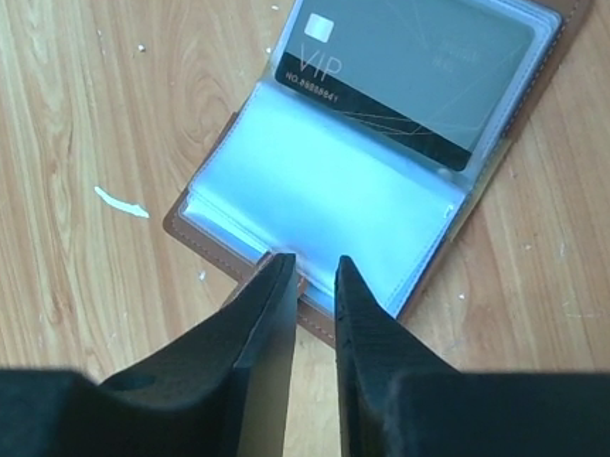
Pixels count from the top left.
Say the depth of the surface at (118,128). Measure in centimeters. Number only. 29.0
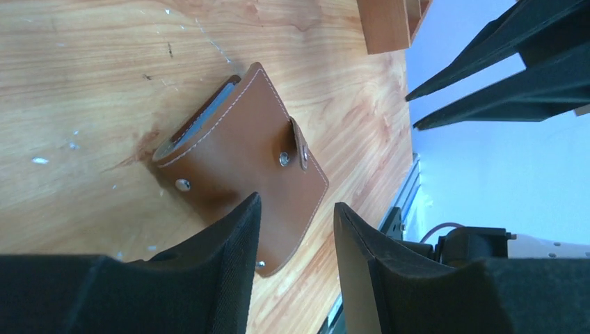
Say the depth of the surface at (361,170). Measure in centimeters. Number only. 35.2
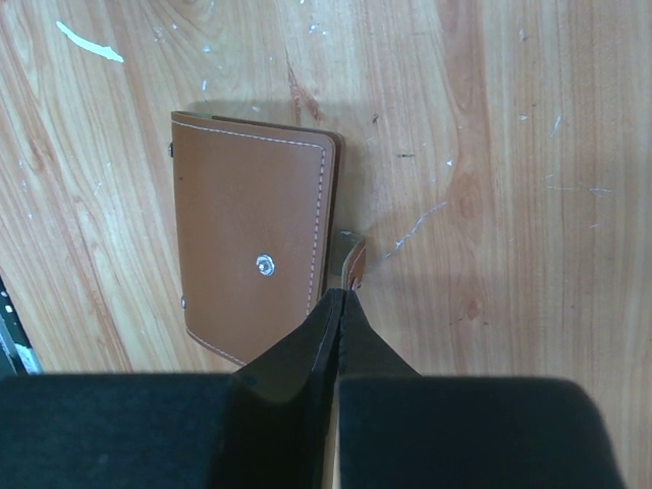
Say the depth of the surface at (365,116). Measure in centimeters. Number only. 17.1
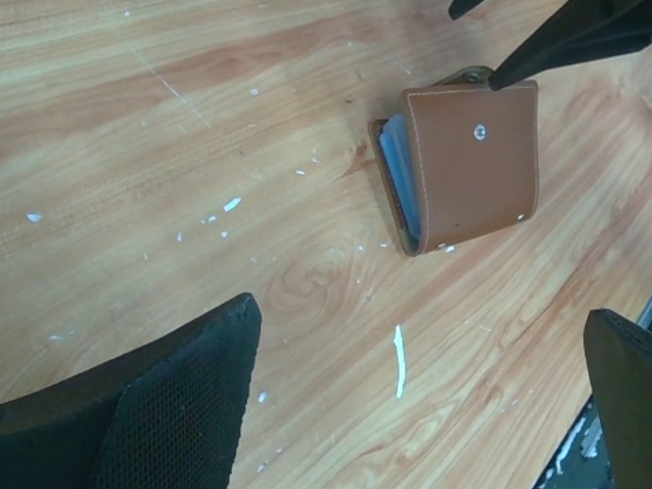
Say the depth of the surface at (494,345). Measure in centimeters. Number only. 32.3
